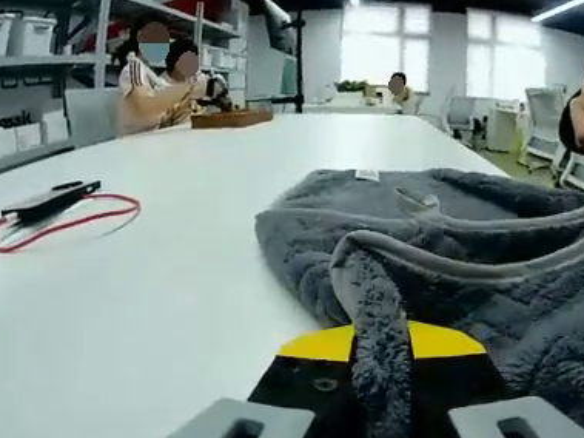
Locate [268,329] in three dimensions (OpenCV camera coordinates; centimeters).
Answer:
(-1.4, 5.7, 16.5)

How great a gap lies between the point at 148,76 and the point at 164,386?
1563mm

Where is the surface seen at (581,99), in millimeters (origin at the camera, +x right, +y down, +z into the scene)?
(201, -83, 151)

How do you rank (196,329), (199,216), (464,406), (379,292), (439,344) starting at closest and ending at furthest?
(464,406), (439,344), (379,292), (196,329), (199,216)

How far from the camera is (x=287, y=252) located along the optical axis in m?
0.206

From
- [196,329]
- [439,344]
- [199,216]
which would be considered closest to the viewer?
[439,344]

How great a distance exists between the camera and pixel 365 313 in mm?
111

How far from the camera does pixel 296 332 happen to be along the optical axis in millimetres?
162

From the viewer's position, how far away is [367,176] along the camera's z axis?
0.382 metres

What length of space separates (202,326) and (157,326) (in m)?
0.027

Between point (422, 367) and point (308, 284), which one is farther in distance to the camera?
point (308, 284)

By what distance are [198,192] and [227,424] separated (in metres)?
0.381

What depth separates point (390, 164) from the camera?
1.694 ft

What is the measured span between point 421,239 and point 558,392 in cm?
10.6

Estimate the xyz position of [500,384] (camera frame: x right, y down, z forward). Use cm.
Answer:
(4.8, 4.4, 6.2)

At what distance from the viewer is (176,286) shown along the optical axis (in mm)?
207

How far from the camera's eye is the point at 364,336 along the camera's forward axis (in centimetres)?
10.0

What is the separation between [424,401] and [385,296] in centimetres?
5.5

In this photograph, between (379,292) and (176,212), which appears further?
(176,212)

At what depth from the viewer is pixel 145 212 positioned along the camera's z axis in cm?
34.7

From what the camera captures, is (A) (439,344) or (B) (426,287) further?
(B) (426,287)

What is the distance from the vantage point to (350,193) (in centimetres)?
33.4

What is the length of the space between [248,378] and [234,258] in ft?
0.392
